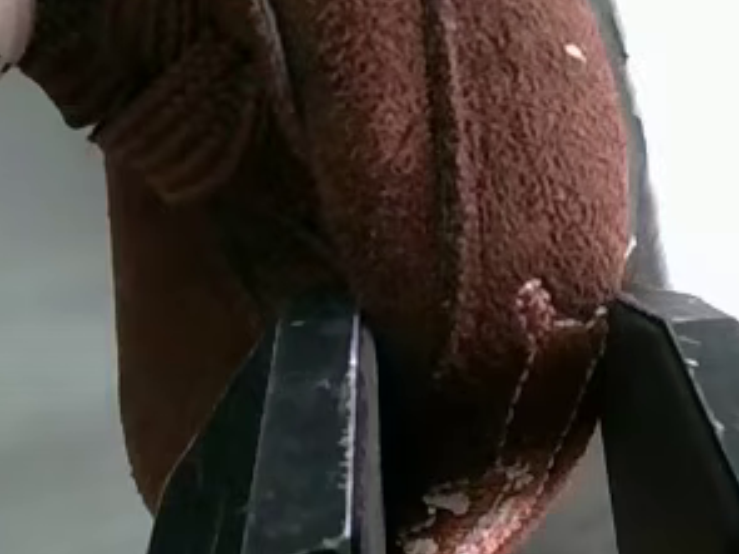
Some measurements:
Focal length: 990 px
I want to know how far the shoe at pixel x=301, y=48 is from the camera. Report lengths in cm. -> 8.1 cm
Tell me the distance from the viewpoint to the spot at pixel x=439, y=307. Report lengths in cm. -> 8.4 cm
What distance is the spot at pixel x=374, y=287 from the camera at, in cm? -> 8.5 cm
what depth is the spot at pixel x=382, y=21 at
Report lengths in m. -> 0.082 m
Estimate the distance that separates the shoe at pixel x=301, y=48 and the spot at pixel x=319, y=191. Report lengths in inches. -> 0.5 in
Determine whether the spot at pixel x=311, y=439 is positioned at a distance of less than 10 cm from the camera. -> Yes
